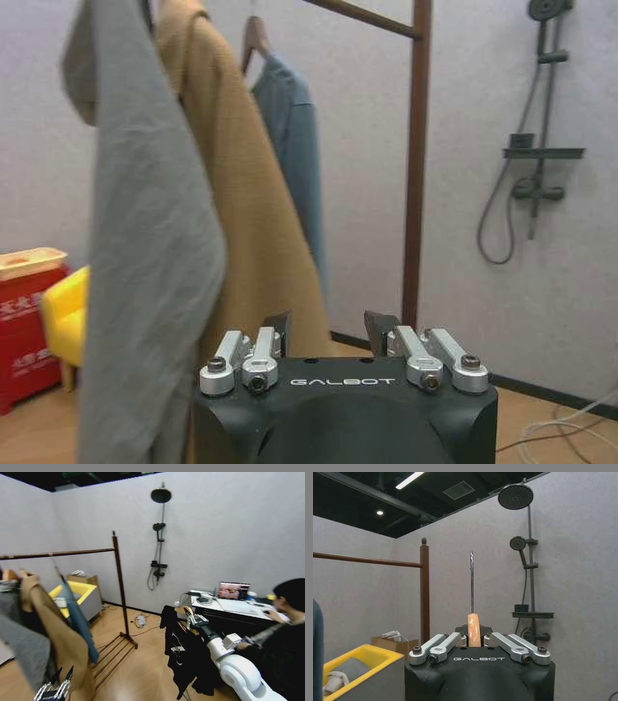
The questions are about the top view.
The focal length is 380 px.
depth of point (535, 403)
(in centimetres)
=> 169.6 centimetres, roughly.
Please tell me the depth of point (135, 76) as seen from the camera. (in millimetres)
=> Looks like 297 millimetres.
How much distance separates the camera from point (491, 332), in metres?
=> Roughly 1.804 metres from the viewpoint.
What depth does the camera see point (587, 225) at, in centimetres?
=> 153.4 centimetres, roughly.
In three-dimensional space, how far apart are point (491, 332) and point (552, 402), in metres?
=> My estimate is 0.387 metres.
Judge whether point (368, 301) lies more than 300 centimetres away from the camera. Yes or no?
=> No.
